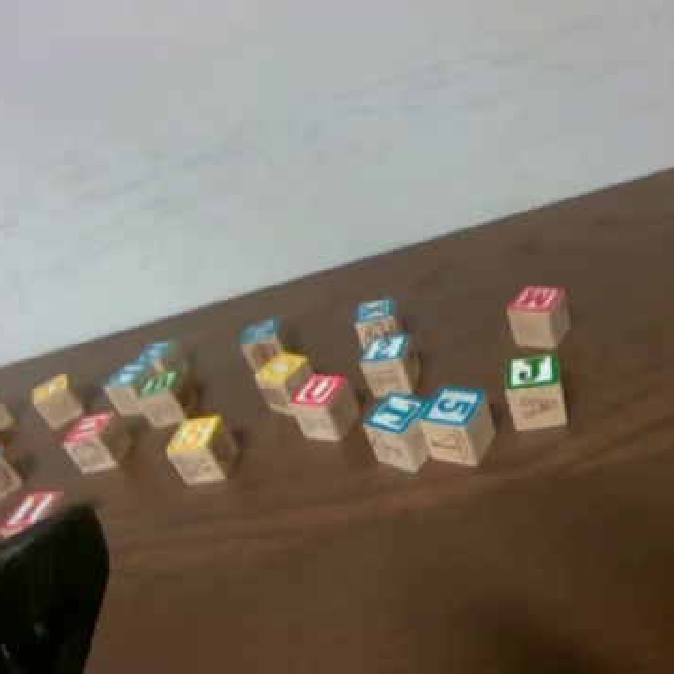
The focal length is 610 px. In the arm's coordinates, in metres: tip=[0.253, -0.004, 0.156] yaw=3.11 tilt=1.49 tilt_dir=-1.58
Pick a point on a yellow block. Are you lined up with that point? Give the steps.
Yellow block: at (285, 364)
Where the gripper would land, going straight down: below the picture
Error right in the picture ≈ -0.125 m
Error up in the picture ≈ 0.296 m
Picture right, in the arm's axes = (cos(yaw), sin(yaw)) = (cos(3.11), sin(3.11)) = (-1.000, 0.032)
Picture up, in the arm's axes = (-sin(yaw), cos(yaw)) = (-0.032, -1.000)
Move = error right × picture right + error up × picture up = -0.125 × (-1.000, 0.032) + 0.296 × (-0.032, -1.000) = (0.116, -0.300) m
Target = tip + move = (0.253, -0.004) + (0.116, -0.300) = (0.369, -0.304) m
Distance to move = √(0.116² + (-0.300)²) = 0.322 m
Lined up (within 0.02 m)? 0.322 ≥ 0.02, so no
